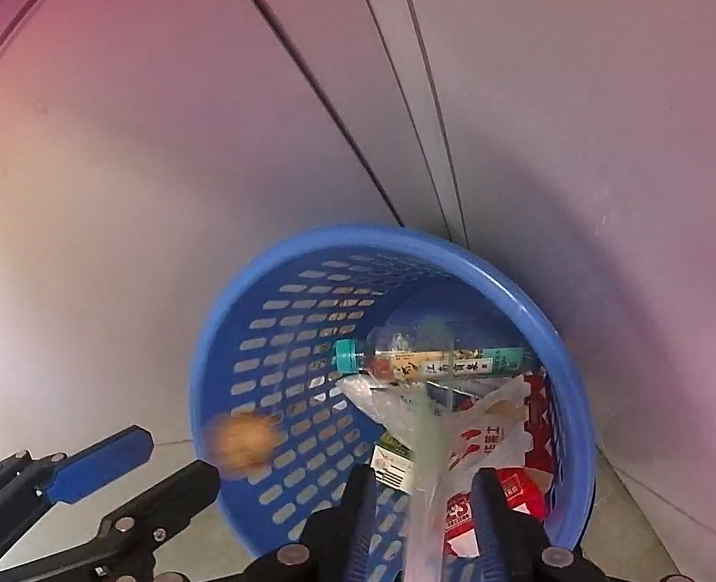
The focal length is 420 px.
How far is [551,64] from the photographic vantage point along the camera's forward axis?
0.116 metres

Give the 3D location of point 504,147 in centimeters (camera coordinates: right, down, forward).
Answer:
(7.3, -7.8, 20.3)

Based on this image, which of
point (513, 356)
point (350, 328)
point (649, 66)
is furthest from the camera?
point (350, 328)

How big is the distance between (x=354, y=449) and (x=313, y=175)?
0.253 meters

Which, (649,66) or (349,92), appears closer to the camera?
(649,66)

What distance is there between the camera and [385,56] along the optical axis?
24.0cm

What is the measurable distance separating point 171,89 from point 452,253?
0.531ft

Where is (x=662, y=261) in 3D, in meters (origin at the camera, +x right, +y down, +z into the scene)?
(0.113, -0.016, 0.128)

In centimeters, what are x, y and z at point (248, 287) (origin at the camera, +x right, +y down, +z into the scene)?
(-6.3, -0.4, 23.6)

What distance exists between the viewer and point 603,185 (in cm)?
13.9

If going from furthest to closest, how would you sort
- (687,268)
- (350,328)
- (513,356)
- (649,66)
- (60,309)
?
(350,328) → (513,356) → (60,309) → (687,268) → (649,66)

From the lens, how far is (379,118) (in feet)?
0.955

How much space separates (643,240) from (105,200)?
264 millimetres

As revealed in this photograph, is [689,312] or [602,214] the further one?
[602,214]

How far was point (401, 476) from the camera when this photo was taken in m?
0.341

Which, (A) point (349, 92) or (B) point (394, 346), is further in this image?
(B) point (394, 346)

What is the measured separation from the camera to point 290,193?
1.014 feet

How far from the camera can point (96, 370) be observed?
12.31 inches

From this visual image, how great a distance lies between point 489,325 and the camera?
0.376 meters

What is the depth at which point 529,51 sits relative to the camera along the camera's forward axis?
12.1 cm

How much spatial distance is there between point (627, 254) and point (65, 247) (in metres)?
0.294

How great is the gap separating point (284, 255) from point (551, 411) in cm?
20.6

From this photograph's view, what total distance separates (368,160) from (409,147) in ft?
0.139
